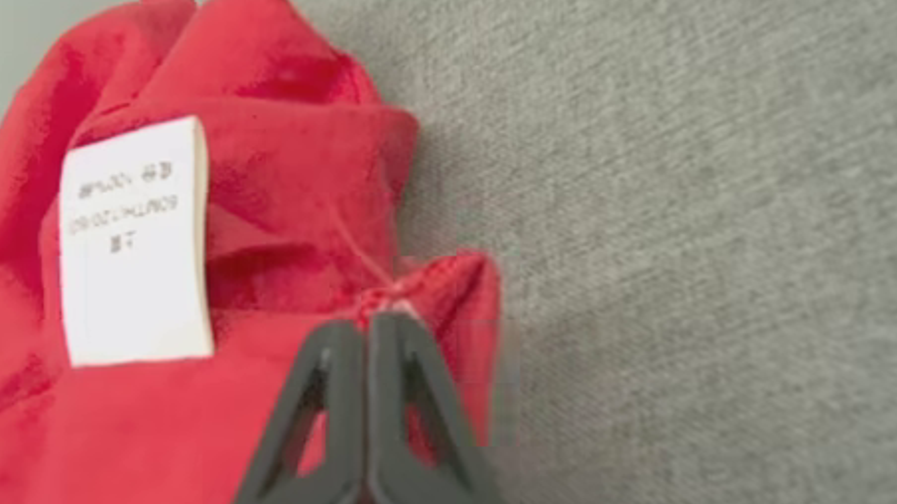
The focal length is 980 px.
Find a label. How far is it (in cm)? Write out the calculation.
Pixel: (131, 195)
Edge pixels: (130, 133), (137, 359)
Size in the image = sqrt((137 - 130)**2 + (359 - 133)**2) = 226 px
Physical size ~ 3.1 cm
Distance = focal length * physical size / size in the image = 980 * 3.1 / 226 = 13.4 cm
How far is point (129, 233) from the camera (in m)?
0.133
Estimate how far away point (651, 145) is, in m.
0.142
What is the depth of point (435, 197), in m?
0.169
